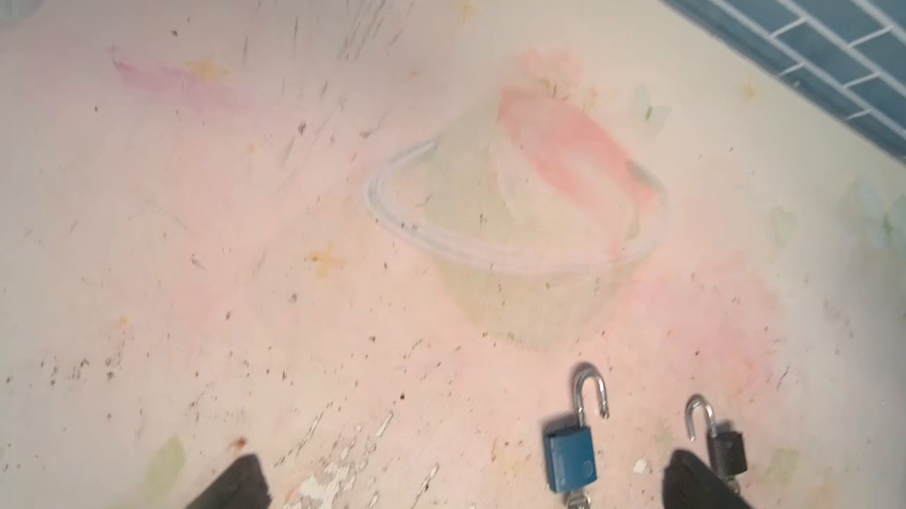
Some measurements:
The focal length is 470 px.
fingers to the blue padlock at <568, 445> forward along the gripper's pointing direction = 6.5 inches
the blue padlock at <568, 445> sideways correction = 3.2 inches right
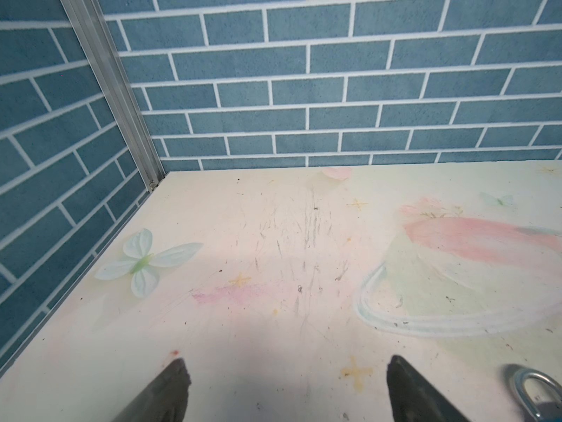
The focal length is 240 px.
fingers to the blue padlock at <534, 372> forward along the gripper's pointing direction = 1.9 inches
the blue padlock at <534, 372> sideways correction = 7.4 inches right
